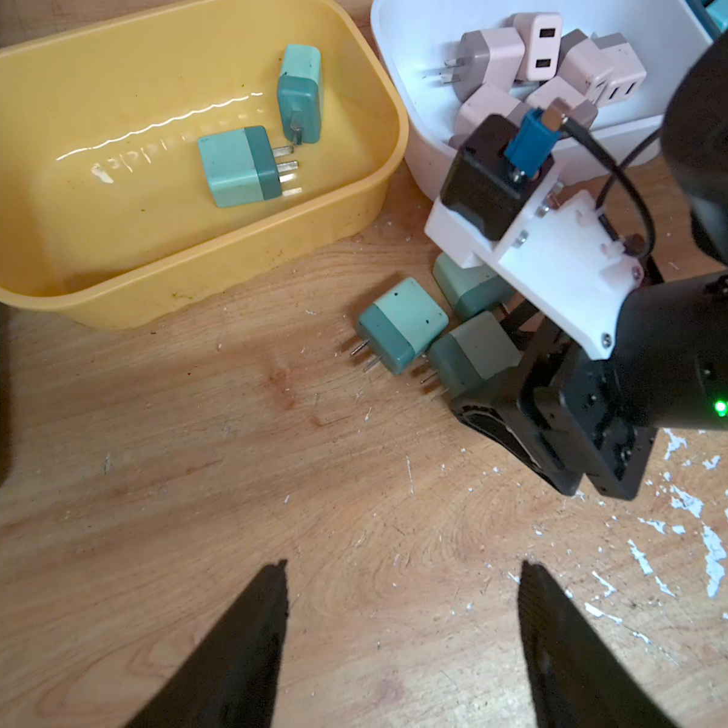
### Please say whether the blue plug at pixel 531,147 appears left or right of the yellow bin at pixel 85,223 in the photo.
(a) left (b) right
b

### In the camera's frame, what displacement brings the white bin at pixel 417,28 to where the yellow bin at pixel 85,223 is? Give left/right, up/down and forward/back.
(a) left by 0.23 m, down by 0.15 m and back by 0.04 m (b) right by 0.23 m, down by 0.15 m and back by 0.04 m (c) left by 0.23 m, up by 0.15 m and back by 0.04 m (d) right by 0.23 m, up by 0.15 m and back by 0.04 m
a

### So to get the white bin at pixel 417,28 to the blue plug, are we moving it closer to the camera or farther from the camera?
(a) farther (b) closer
b

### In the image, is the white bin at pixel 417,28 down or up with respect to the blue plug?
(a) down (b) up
b

